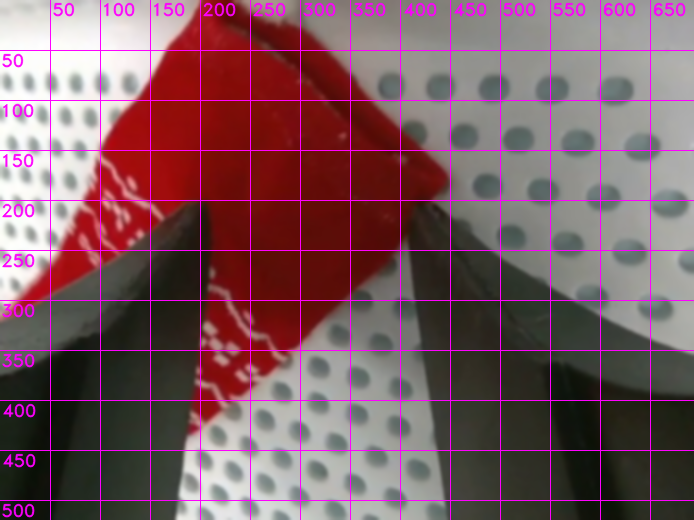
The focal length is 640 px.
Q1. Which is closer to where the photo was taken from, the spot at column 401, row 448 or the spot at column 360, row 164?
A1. The spot at column 360, row 164 is closer to the camera.

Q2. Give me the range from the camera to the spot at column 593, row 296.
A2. Close to 142 millimeters.

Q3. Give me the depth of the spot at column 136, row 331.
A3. Close to 91 millimeters.

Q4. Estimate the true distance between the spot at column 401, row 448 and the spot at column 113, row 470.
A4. About 102 millimeters, straight-line.

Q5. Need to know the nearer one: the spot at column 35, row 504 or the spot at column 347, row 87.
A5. The spot at column 35, row 504, it seems.

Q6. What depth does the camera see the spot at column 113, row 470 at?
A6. About 85 millimeters.

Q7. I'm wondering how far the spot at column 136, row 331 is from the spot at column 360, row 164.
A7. approx 75 millimeters

